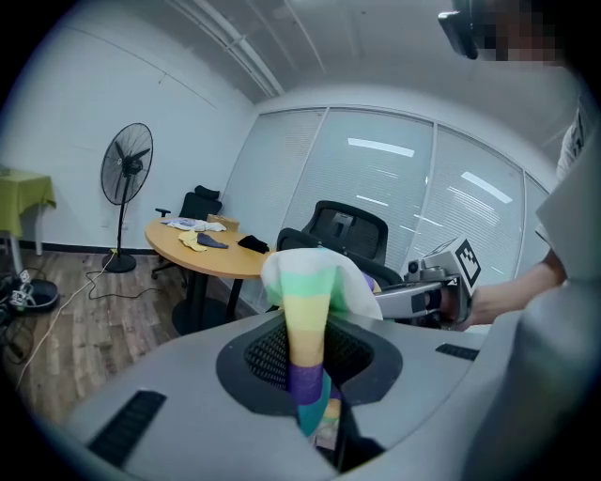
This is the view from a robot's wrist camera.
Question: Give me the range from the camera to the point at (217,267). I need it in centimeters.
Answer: 53.9 centimeters.

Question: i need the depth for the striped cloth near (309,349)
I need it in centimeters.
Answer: 7.6 centimeters.

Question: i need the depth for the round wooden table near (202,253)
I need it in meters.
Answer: 0.595 meters.

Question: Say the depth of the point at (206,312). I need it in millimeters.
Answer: 1002 millimeters.

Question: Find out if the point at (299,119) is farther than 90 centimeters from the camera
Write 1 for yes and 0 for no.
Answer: 1

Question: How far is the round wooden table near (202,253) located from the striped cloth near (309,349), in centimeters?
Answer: 70.8 centimeters.

